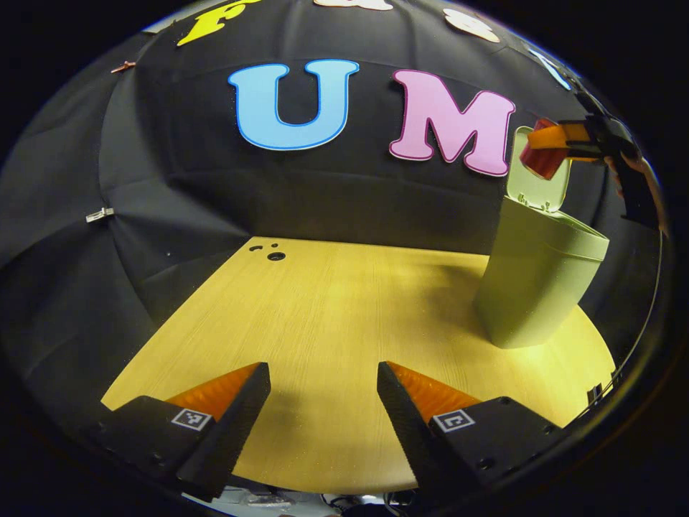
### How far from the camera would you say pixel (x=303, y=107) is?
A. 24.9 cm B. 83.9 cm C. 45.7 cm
C. 45.7 cm

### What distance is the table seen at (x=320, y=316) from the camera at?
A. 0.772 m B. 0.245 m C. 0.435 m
C. 0.435 m

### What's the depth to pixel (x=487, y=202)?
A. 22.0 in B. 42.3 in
A. 22.0 in

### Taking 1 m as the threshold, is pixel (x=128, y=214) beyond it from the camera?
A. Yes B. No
B. No

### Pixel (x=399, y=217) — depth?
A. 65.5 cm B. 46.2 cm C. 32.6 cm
A. 65.5 cm

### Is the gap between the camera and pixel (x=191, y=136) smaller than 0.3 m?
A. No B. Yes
A. No

